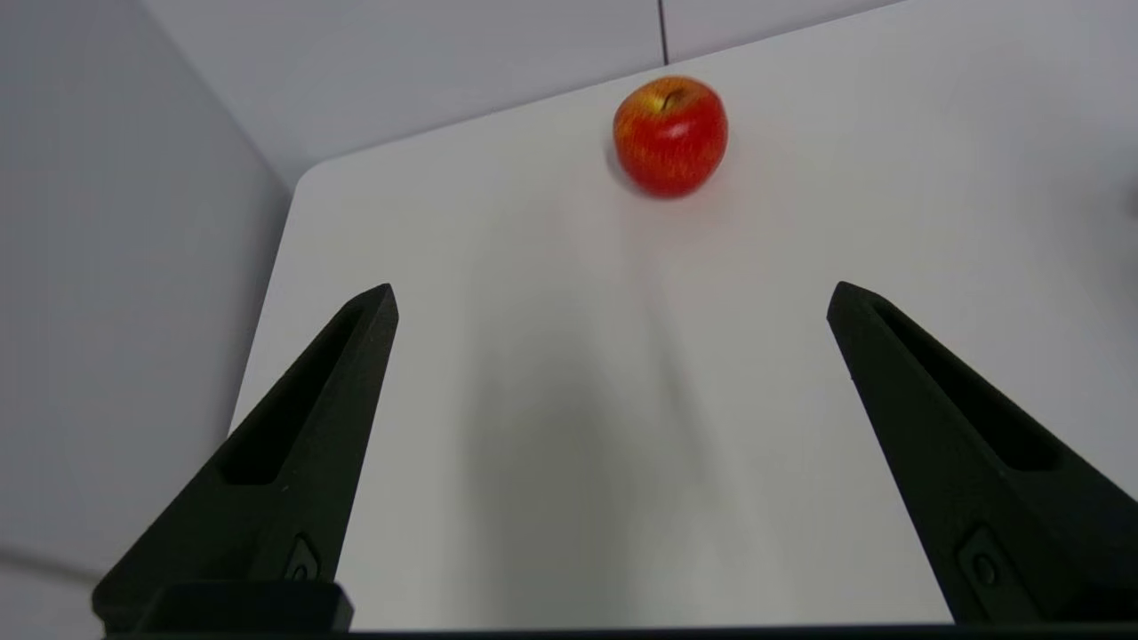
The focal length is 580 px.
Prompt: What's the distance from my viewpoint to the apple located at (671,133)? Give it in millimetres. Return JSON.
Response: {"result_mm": 382}

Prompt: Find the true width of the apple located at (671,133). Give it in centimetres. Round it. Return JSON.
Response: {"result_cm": 8}

